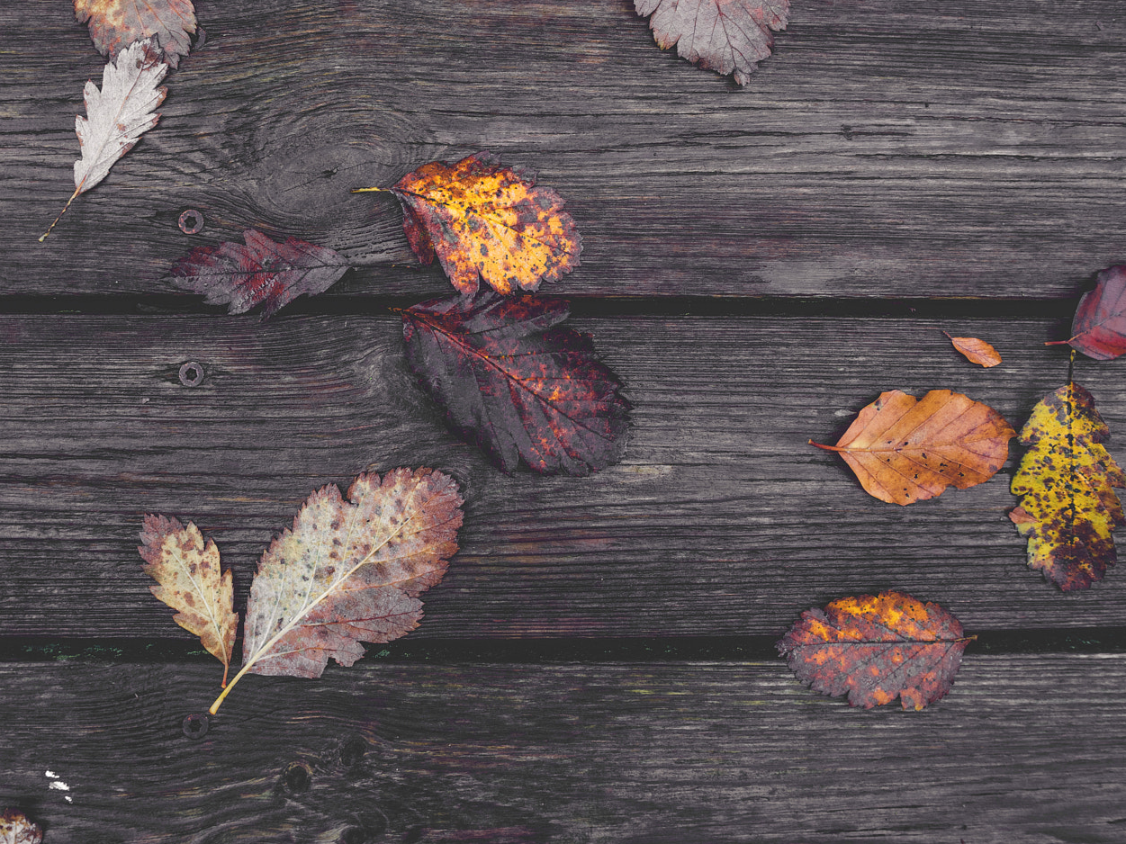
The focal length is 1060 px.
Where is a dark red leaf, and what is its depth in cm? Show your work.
Position in the image: (518, 381)
Edges: (406, 309), (622, 449)
Size in the image = √((622 − 406)² + (449 − 309)²) = 257 px
Physical size ≈ 9.7 cm
Depth = focal length × physical size / size in the image = 1060 × 9.7 / 257 = 40.0 cm
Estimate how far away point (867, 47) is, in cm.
42.5
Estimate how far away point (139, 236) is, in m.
0.412
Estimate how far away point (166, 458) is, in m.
0.409
